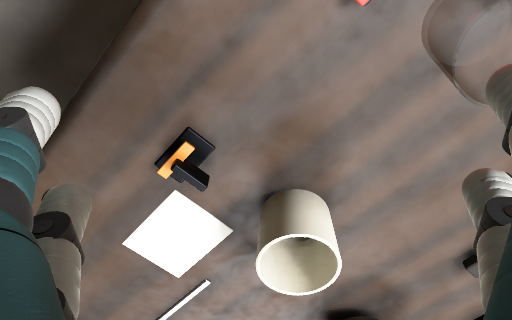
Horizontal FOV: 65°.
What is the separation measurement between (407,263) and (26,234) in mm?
397

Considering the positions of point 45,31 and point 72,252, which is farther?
point 45,31

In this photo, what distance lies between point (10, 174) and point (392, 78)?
277mm

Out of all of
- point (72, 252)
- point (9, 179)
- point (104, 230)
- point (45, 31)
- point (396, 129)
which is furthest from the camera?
point (45, 31)

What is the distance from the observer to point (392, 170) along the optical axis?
1.144 feet

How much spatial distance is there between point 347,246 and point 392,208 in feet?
0.195

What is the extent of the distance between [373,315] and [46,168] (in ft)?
1.205

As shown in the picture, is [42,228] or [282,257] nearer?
[42,228]

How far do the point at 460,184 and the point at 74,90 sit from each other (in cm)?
111.2

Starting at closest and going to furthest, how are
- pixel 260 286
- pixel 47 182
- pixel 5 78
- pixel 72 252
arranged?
pixel 72 252 → pixel 47 182 → pixel 260 286 → pixel 5 78

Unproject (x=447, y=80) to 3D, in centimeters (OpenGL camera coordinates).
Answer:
(14.5, 6.0, -30.5)

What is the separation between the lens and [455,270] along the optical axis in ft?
1.338

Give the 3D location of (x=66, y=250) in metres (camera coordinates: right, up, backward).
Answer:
(-0.055, -0.026, -0.118)

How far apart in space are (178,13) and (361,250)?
27.3cm

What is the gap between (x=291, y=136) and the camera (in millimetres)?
334

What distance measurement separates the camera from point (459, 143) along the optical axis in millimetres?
333

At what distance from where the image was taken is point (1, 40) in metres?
1.111

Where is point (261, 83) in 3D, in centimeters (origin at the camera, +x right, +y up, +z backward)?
(0.4, 5.9, -31.1)

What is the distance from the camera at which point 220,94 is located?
12.49 inches

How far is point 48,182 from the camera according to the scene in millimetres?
367

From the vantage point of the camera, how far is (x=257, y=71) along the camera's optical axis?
12.07 inches

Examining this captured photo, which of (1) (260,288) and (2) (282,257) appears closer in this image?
(2) (282,257)

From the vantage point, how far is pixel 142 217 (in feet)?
1.263
